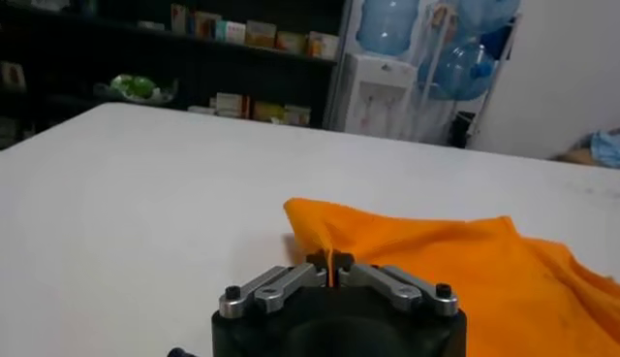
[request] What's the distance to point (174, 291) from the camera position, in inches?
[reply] 8.8 inches
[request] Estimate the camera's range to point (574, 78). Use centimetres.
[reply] 195.0 centimetres
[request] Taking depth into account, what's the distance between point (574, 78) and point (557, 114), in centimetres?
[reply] 23.2 centimetres
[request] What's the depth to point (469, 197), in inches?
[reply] 17.6 inches
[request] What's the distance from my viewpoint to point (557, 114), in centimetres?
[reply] 205.4 centimetres
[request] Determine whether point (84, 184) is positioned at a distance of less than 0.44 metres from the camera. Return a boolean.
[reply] True
